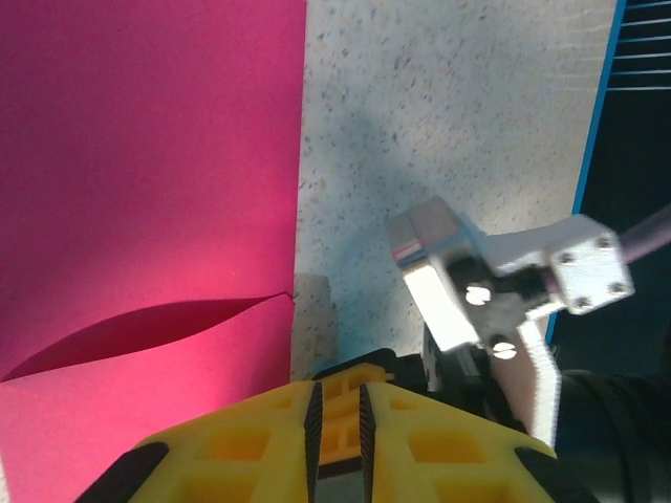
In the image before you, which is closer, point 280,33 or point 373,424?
point 373,424

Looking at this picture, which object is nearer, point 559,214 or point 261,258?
point 261,258

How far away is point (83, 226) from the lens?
0.10 m

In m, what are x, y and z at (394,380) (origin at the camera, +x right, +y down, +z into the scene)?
(0.023, 0.051, 0.159)

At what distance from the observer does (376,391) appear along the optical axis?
0.266 feet

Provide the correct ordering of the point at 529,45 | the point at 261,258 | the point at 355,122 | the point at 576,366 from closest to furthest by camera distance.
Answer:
the point at 261,258
the point at 355,122
the point at 529,45
the point at 576,366

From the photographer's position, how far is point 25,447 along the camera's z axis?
0.344 feet

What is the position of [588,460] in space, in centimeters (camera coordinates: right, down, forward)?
(8.4, 6.9, 13.3)

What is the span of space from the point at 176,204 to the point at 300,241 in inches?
2.14

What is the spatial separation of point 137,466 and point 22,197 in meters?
0.07

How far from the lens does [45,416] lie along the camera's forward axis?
10.7cm

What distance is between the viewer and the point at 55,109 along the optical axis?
0.09 metres

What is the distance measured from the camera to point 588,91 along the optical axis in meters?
0.43

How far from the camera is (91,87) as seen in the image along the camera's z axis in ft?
0.32

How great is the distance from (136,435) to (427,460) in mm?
100

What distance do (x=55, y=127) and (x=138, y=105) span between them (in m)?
0.02

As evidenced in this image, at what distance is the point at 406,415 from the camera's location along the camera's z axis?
0.07 metres

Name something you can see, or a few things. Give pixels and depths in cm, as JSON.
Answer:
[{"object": "bare speckled table", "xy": [451, 105], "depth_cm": 22.5}, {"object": "paper", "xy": [148, 157], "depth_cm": 11.1}]
